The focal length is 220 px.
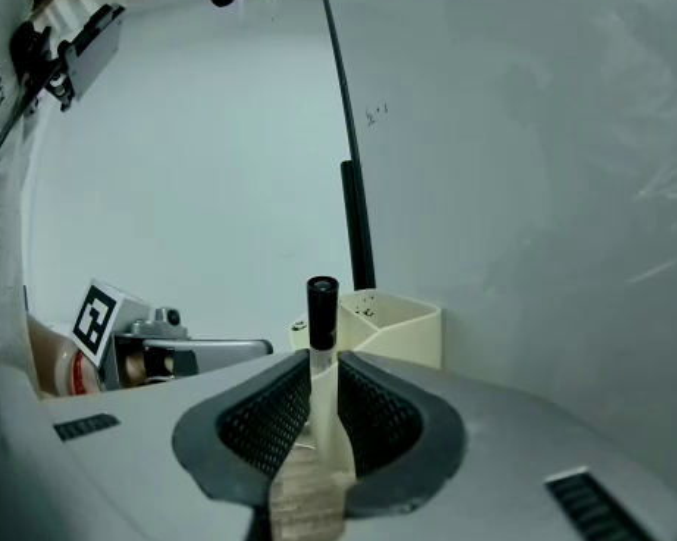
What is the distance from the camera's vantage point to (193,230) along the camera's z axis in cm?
115.2

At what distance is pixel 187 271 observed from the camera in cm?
116.6

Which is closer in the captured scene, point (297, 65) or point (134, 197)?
point (134, 197)

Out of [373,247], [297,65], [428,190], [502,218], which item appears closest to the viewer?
[502,218]

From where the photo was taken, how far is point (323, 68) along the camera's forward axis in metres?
1.263

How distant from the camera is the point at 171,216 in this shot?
3.620ft

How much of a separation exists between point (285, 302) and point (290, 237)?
401 mm

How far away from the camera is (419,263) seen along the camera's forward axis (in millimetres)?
180

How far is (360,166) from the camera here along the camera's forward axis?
0.252 metres

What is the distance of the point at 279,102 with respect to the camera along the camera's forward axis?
1.214 m

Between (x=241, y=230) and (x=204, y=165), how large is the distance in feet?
1.583

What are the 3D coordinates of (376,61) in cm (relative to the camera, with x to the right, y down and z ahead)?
(4.5, -21.4, 17.0)

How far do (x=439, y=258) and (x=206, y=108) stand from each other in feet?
5.560

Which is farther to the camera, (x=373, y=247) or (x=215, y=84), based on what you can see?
(x=215, y=84)

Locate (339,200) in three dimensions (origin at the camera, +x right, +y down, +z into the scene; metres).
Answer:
(0.013, -0.447, 1.378)

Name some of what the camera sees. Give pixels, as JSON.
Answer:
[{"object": "whiteboard marker", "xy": [320, 310]}]

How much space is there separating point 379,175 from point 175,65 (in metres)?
2.000

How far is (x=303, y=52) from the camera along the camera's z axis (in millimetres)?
1207
